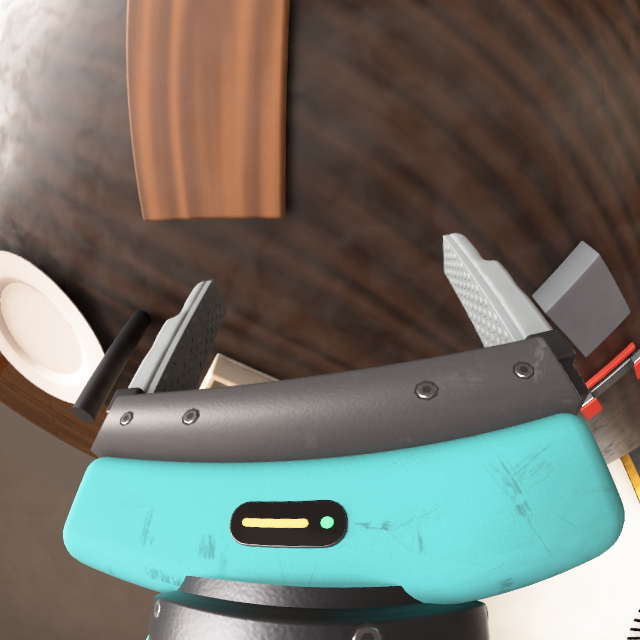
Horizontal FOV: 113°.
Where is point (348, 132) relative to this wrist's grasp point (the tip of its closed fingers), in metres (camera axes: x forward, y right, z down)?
(0.051, 0.017, -0.110)

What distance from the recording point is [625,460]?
131.4 cm

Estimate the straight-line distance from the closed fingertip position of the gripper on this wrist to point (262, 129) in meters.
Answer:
0.122

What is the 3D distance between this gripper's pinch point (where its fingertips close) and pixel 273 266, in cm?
12.8

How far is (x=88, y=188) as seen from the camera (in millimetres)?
220

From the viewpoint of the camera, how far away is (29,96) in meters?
0.157

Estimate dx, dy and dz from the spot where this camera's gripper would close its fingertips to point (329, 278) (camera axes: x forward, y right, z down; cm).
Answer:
(12.5, 0.5, -1.4)

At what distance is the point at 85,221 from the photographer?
23.9 centimetres

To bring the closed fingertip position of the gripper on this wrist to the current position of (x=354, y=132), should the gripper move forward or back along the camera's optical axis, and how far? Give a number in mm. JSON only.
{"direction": "forward", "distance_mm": 51}

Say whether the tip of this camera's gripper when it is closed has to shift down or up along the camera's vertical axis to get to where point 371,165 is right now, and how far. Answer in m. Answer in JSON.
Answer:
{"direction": "up", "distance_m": 0.091}

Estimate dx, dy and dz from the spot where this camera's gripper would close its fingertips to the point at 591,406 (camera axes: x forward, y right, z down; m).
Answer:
(0.205, 0.406, 0.152)

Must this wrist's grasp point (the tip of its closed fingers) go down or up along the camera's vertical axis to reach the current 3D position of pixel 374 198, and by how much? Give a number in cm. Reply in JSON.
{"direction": "up", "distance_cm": 7.0}

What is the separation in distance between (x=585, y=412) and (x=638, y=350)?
0.416 ft

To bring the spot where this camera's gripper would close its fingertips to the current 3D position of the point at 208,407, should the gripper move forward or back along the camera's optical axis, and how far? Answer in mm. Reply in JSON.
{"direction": "back", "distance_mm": 83}

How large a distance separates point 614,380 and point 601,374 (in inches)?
2.44

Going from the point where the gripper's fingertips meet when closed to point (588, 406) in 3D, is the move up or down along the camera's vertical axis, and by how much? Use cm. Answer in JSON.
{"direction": "down", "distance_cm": 15.1}

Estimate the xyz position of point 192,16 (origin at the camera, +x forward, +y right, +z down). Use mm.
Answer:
(136, -85, -202)

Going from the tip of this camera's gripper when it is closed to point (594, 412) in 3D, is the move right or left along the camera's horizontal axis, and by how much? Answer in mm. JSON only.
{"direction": "right", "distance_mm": 429}

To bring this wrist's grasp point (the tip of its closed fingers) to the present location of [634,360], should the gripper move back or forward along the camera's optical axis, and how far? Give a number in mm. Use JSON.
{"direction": "forward", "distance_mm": 160}

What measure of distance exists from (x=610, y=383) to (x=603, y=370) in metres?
0.059
